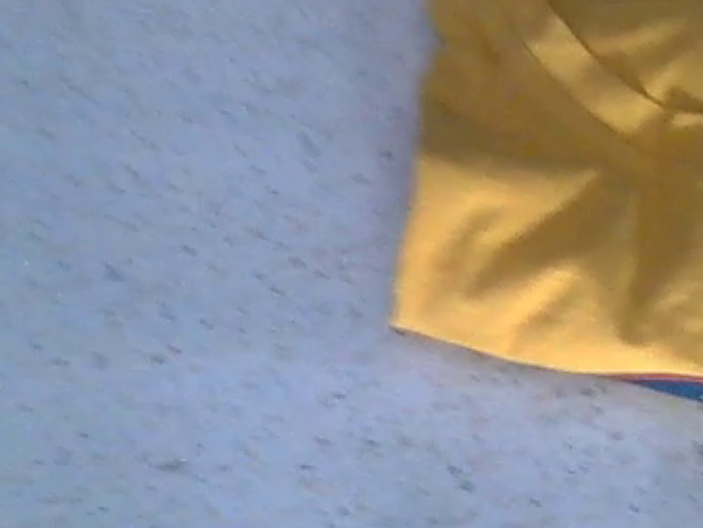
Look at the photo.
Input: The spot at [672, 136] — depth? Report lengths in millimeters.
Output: 260 millimetres
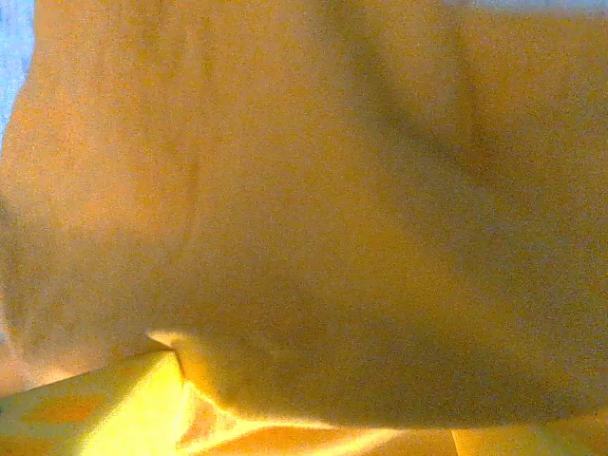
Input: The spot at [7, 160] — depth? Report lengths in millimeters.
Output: 125 millimetres
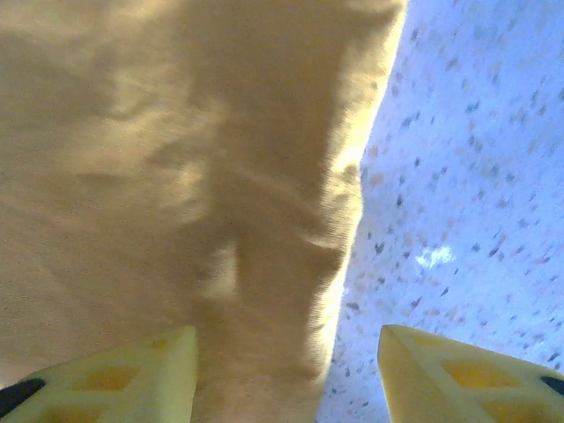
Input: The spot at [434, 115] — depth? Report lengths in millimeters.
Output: 102 millimetres
